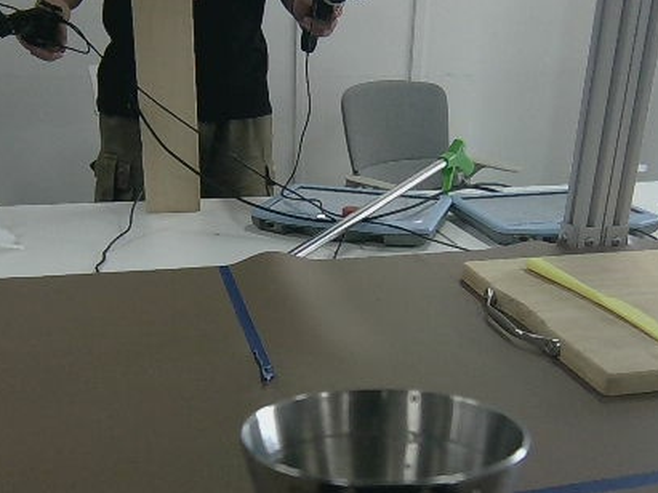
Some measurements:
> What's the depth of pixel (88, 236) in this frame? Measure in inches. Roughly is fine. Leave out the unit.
45
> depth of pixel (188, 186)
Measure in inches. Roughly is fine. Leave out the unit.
51
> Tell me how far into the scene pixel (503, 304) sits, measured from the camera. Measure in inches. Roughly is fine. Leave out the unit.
24
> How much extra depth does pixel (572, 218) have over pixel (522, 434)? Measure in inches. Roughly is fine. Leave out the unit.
24
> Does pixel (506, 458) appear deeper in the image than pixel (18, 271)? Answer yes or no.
no
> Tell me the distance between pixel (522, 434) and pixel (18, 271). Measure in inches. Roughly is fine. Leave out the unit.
37
